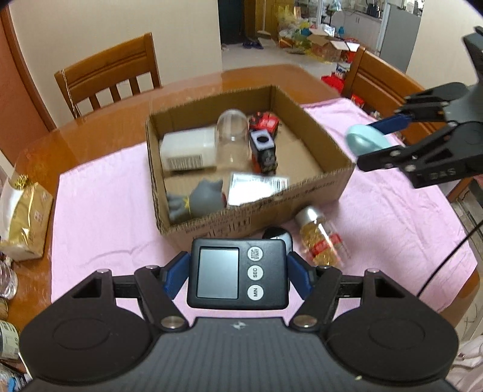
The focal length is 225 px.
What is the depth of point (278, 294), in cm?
12.9
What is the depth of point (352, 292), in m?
0.089
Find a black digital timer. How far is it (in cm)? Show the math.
Pixel: (236, 273)
Edge pixels: (189, 273), (287, 274)
Span in the image = √((287 − 189)² + (274 − 273)²) = 98 px
True span ≈ 6.2 cm
Distance from the camera = focal length × true span / span in the image = 225 × 6.2 / 98 = 14.2 cm
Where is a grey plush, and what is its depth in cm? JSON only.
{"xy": [196, 200], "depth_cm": 26.9}
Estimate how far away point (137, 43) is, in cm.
59.6
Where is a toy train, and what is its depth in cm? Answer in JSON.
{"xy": [263, 153], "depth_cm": 30.2}
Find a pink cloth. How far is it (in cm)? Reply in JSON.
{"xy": [106, 211], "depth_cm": 32.3}
